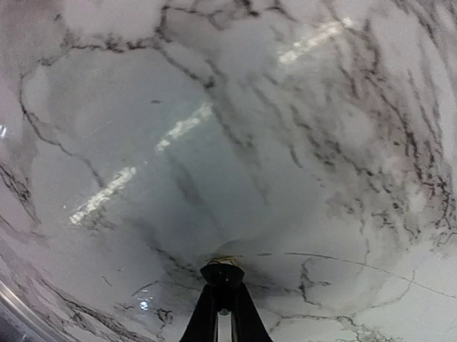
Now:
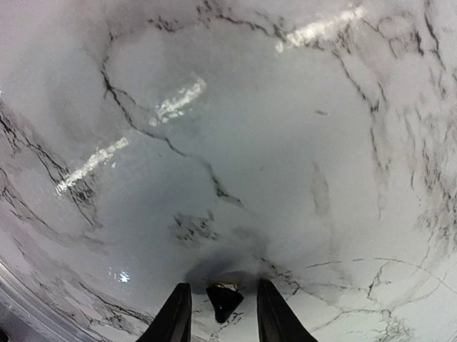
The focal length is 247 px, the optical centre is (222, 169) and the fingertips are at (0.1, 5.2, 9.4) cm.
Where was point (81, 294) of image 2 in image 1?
[46, 292]
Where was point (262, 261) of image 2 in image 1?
[158, 252]
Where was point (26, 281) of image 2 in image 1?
[8, 283]
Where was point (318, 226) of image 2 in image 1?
[196, 215]
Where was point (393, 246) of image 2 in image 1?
[307, 238]
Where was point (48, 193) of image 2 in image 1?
[6, 197]
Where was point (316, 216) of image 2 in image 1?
[189, 204]
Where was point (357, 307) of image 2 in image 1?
[298, 312]
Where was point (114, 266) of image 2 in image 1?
[58, 260]
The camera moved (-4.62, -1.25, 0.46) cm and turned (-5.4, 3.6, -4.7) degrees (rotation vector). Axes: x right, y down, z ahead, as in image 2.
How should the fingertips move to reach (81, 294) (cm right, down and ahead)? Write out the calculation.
In image 1: (46, 292)
Lens distortion: too large to triangulate
Estimated depth ≈ 11.0 cm
Right of the camera ≈ -7.9 cm
Down from the camera ≈ 7.0 cm
From the fingertips = (right, down, depth) − fingertips = (-7.9, 7.0, 11.0) − (0.1, 5.2, 9.4) = (-8.0, 1.8, 1.6) cm
Between the fingers? no
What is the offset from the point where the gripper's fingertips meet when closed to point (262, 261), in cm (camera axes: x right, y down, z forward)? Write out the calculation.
In image 1: (158, 252)
Lens distortion: small
Without the rotation = (158, 252) rotated by (5.4, -3.6, 4.7) degrees = (137, 222)
Parallax in x = 137 − 262 = -125 px
Pixels from centre = 137 − 222 = -85 px
Depth = (focal length × move right − pixels from centre × move ahead) ÷ parallax = (247 × (-4.62) − (-85) × 0.46) ÷ (-125) = (-1141.14 − (-39.1)) ÷ (-125) = -1102.04 ÷ (-125) = 8.8 cm
Right of the camera ≈ 1.5 cm
Down from the camera ≈ 3.5 cm
From the fingertips = (right, down, depth) − fingertips = (1.5, 3.5, 8.8) − (0.1, 5.2, 9.4) = (1.4, -1.7, -0.6) cm
Between the fingers? maybe
